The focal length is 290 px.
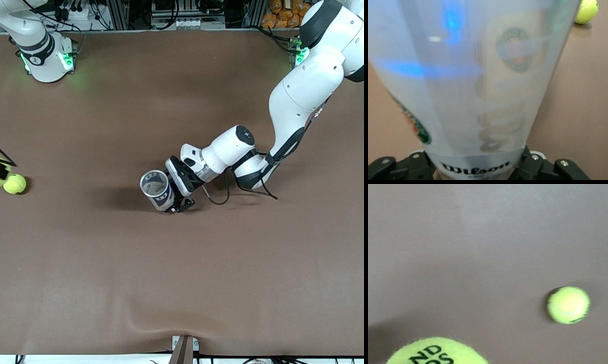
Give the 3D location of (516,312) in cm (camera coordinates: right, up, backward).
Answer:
(5.4, -7.5, -55.7)

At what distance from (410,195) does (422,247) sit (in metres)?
0.095

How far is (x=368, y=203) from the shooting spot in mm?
506

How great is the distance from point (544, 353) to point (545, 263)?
0.588 feet

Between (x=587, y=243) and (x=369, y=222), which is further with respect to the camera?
(x=587, y=243)

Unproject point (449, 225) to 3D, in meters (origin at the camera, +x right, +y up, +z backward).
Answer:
(-0.071, 0.088, -0.525)

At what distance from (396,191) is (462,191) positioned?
0.392ft

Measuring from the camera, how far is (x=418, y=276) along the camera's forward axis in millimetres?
532

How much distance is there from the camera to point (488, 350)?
0.564 metres

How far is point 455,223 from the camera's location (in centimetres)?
52.5

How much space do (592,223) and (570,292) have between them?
137mm

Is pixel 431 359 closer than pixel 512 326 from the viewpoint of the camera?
Yes

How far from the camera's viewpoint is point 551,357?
1.894 feet

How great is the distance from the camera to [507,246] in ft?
1.767

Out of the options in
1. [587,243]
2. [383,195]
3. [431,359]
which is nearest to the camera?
[431,359]

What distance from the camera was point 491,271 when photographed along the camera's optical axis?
0.542m

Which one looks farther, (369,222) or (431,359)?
(369,222)

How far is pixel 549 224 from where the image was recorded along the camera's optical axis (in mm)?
539

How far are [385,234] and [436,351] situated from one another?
0.432m

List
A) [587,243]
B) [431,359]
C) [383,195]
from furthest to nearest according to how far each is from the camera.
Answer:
[587,243] → [383,195] → [431,359]

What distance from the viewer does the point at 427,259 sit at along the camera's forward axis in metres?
0.529

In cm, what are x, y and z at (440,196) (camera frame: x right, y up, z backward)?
(-8.7, 13.9, -51.7)

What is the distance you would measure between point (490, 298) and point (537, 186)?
220mm
